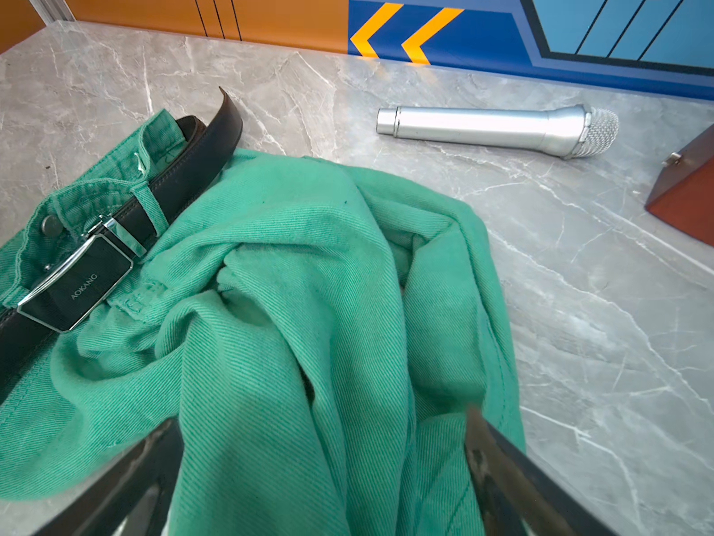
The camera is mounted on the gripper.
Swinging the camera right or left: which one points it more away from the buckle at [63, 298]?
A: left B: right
B
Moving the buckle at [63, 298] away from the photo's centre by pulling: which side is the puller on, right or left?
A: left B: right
A
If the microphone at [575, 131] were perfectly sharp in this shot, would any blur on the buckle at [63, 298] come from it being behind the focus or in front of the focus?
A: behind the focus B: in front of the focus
B
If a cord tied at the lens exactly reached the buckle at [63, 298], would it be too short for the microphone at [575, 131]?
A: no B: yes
B
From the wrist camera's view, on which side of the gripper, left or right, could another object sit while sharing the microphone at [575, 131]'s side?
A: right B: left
A
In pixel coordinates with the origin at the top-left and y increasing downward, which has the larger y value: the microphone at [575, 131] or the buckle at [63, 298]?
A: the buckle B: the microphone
A
